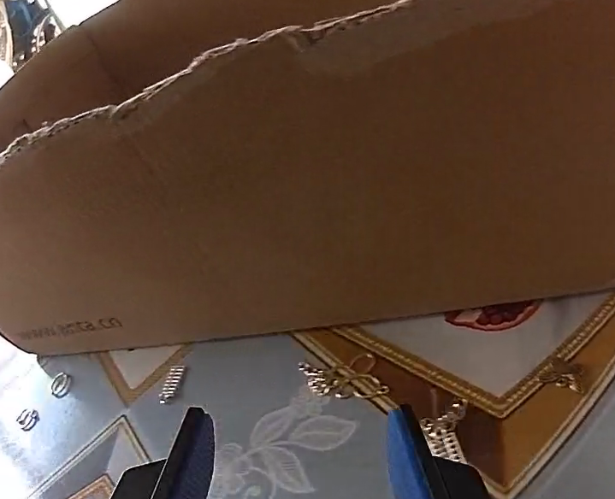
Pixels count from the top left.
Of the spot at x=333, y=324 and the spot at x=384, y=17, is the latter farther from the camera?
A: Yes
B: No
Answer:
B
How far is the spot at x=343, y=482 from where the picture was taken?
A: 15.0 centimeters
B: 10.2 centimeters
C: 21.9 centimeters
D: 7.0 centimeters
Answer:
A
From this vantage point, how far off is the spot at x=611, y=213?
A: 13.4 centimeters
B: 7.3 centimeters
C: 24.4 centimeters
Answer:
A
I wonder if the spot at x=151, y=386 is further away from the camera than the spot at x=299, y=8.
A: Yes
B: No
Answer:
B
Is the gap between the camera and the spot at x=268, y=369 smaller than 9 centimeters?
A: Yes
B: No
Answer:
B
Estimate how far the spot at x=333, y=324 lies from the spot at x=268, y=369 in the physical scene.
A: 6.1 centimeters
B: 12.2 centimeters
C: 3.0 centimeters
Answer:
C
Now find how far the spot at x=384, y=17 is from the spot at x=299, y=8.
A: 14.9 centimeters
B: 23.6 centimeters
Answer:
B
